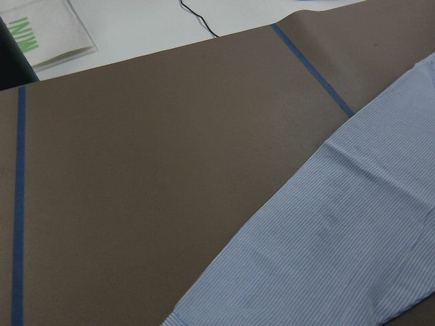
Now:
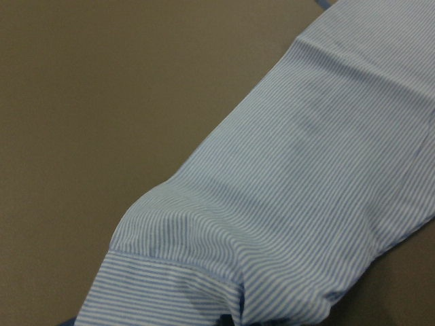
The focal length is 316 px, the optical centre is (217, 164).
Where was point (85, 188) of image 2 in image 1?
[162, 250]
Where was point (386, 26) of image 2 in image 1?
[396, 135]
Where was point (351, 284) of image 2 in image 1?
out of view
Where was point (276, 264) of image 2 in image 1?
out of view
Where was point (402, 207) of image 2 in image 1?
[398, 290]
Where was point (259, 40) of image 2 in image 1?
[295, 138]
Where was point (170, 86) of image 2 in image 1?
[225, 171]
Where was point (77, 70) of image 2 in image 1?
[154, 150]
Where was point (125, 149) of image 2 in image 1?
[191, 221]
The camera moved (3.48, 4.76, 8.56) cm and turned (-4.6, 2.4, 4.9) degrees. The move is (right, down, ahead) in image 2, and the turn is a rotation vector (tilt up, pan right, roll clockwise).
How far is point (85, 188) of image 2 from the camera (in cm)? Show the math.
In image 1: (162, 250)
Lens distortion: small
With the camera's turn undone = (162, 250) rotated by (4.6, -2.4, -4.9) degrees = (156, 229)
Disparity in x = 156 − 85 = 71 px
Pixels from centre = 156 − 217 = -61 px
Depth = (focal length × move right − pixels from centre × move ahead) ÷ disparity = (316 × 3.48 − (-61) × 8.56) ÷ 71 = (1099.68 − (-522.16)) ÷ 71 = 1621.84 ÷ 71 = 22.8 cm
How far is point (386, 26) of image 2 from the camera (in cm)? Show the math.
In image 1: (396, 135)
Lens distortion: small
With the camera's turn undone = (396, 135) rotated by (4.6, -2.4, -4.9) degrees = (377, 96)
Disparity in y = 96 − 26 = 70 px
Pixels from centre = 96 − 164 = -68 px
Depth = (focal length × move down − pixels from centre × move ahead) ÷ disparity = (316 × 4.76 − (-68) × 8.56) ÷ 70 = (1504.16 − (-582.08)) ÷ 70 = 2086.24 ÷ 70 = 29.8 cm
